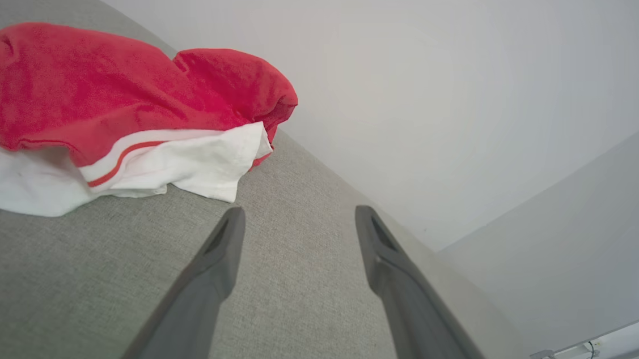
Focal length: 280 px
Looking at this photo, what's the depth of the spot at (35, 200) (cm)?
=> approx. 14.3 centimeters
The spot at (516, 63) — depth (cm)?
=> approx. 53.4 centimeters
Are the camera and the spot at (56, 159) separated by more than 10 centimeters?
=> yes
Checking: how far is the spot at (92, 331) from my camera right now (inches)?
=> approx. 5.1 inches
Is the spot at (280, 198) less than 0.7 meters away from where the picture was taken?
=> yes
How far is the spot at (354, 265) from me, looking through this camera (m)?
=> approx. 0.285 meters
